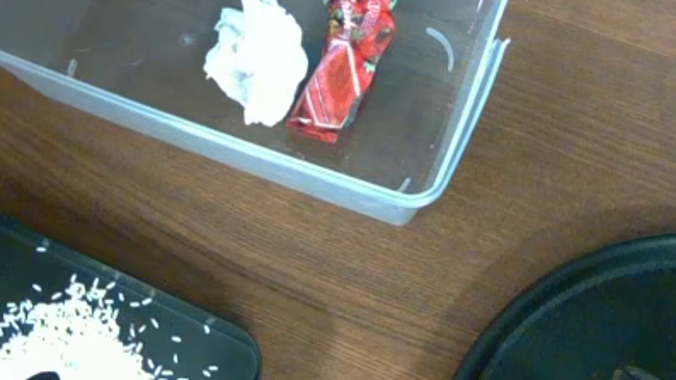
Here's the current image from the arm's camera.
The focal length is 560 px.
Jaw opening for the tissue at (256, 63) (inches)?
2.6 in
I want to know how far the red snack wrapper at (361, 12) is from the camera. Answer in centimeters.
39.6 cm
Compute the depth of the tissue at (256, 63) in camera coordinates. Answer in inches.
14.7 in
